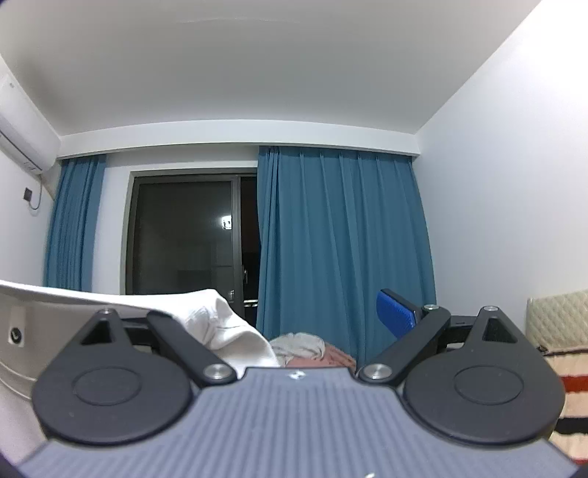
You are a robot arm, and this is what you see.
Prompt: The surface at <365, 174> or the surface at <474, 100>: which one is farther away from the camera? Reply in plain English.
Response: The surface at <365, 174>, by depth.

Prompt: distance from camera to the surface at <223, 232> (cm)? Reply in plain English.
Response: Depth: 212 cm.

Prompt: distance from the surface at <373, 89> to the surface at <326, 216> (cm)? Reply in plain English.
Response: I'd say 103 cm.

